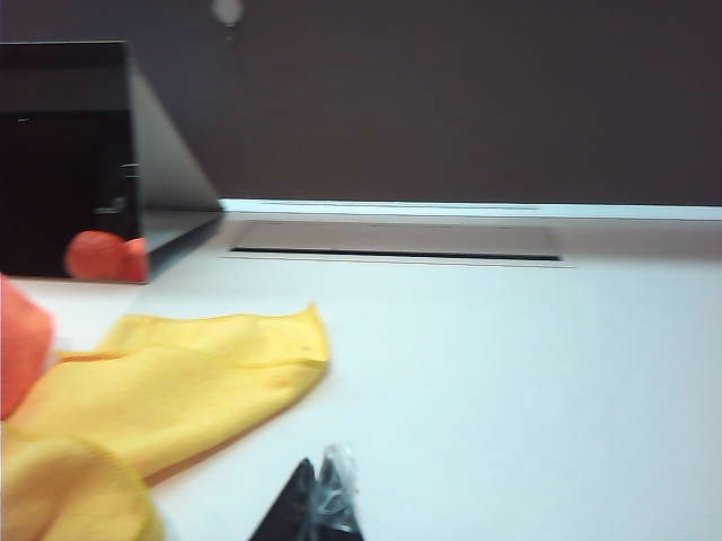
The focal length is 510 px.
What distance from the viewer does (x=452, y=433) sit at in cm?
32.9

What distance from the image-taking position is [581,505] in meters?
0.279

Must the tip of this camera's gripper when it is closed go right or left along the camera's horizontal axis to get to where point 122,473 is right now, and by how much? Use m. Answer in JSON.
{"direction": "left", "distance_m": 0.115}

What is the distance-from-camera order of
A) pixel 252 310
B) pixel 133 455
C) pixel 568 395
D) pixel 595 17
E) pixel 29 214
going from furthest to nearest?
pixel 595 17, pixel 29 214, pixel 252 310, pixel 568 395, pixel 133 455

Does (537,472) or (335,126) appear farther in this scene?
(335,126)

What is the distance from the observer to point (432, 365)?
392 millimetres

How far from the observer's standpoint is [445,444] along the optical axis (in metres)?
0.320

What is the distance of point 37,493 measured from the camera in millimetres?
248

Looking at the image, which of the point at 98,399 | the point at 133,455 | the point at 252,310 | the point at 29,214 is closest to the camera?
the point at 133,455

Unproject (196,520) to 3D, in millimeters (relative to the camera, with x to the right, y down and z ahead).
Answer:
(-91, 134, 274)

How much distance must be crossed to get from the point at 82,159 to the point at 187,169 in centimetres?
11.6

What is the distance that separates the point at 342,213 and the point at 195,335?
32.7 centimetres

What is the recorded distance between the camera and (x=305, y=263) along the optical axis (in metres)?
0.563

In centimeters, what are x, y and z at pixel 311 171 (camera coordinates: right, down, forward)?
(-7.4, -12.8, 67.8)

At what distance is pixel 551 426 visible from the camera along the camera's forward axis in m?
0.333

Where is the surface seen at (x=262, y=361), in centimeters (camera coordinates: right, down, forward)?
(-8.0, 7.0, 38.9)

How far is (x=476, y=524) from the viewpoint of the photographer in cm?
27.0

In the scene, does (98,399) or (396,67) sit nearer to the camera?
(98,399)

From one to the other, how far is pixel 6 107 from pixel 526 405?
54.8cm

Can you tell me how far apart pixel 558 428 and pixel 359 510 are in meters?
0.140

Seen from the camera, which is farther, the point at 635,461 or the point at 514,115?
the point at 514,115

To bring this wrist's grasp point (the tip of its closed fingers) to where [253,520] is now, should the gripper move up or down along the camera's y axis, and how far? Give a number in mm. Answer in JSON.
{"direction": "down", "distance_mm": 96}

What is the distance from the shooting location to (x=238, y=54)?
618mm

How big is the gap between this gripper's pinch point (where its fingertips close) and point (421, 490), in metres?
0.216

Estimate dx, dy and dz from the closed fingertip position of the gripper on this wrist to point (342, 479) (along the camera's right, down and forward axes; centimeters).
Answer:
(-0.6, 8.5, 20.2)

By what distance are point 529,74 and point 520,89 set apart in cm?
1.8

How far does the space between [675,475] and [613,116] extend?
45.2 cm
